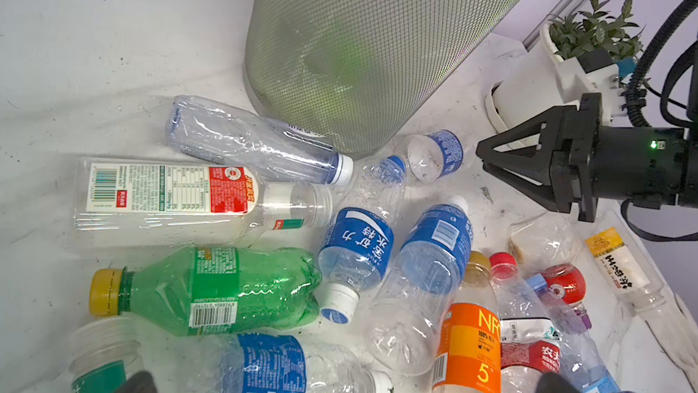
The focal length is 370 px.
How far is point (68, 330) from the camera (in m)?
0.266
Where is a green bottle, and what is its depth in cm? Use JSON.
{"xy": [213, 289], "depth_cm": 26.3}
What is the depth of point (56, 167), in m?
0.315
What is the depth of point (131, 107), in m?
0.371
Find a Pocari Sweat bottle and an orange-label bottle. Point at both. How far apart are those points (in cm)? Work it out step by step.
Pocari Sweat bottle: pixel (357, 248), depth ≈ 33.1 cm
Orange-label bottle: pixel (468, 351), depth ≈ 30.9 cm
Difference across the image ≈ 12.0 cm
Depth difference = 33.1 − 30.9 = 2.2 cm
Total distance = √(difference across the image² + depth difference²) = √(12.0² + 2.2²) = 12.2 cm
